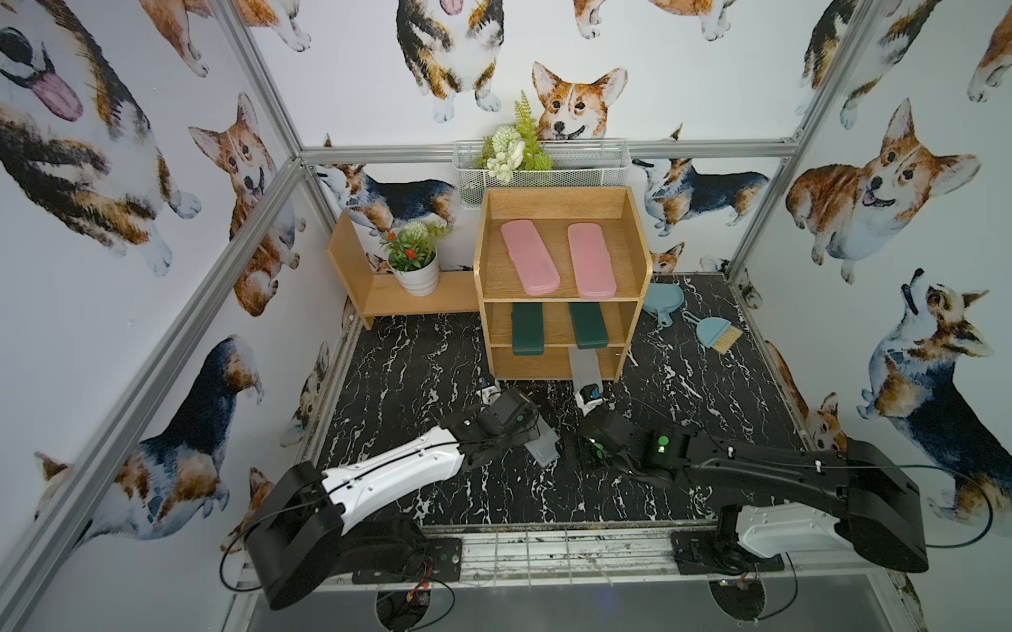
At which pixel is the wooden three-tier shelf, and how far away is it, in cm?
(625, 244), 86.2 cm
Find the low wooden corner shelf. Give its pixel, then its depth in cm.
(376, 294), 111.7 cm
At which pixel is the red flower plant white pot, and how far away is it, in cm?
(413, 256), 99.5 cm
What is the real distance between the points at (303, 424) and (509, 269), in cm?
65.5
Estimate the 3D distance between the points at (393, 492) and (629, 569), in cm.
51.0
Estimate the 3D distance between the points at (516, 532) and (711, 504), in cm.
40.8
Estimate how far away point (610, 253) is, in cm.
82.1
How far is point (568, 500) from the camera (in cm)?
82.5
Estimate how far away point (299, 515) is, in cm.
46.3
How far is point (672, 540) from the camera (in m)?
0.77
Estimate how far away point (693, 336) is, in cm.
109.9
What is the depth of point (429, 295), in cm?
110.2
